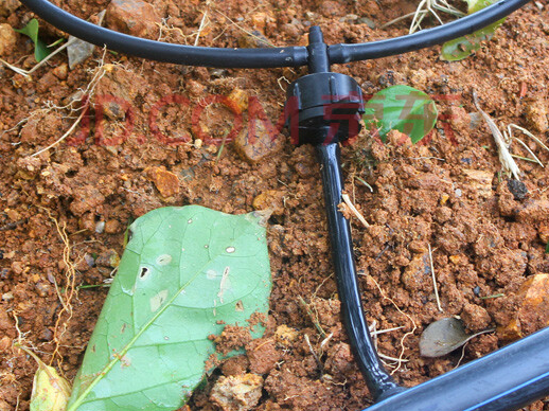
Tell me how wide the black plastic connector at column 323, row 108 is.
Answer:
Approximately 2.6 cm
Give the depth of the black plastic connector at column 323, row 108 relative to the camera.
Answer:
Approximately 40.7 cm
